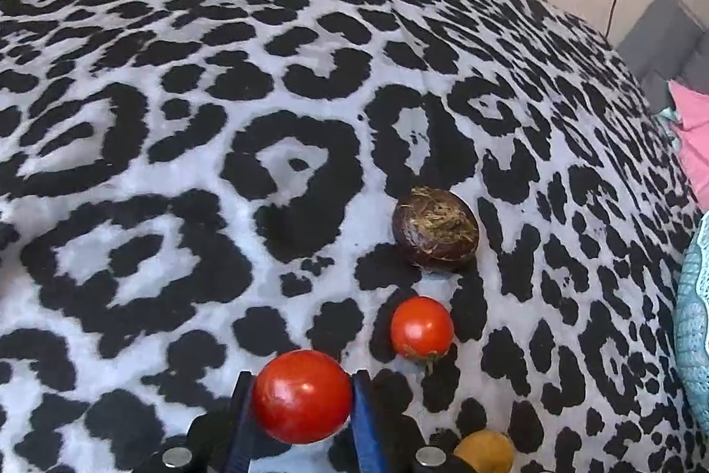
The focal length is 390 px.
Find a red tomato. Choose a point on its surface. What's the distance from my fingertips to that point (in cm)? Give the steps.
Where the fingertips would meet: pixel (302, 385), depth ~ 13.1 cm
Red tomato: pixel (301, 401), depth ~ 10.5 cm
Ahead = object depth - fingertip depth = 10.5 - 13.1 = -2.6 cm
Right of the fingertips ~ 0.0 cm
Down from the fingertips ~ -0.2 cm
Total distance = sqrt(ahead**2 + right**2 + down**2) = sqrt((-2.6)**2 + 0.0**2 + (-0.2)**2) = 2.6 cm
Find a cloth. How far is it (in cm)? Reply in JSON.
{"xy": [142, 183], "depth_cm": 16.6}
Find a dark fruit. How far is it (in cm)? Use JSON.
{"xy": [436, 232], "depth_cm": 16.5}
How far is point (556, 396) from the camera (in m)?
0.174
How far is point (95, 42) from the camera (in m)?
0.185
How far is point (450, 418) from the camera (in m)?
0.161
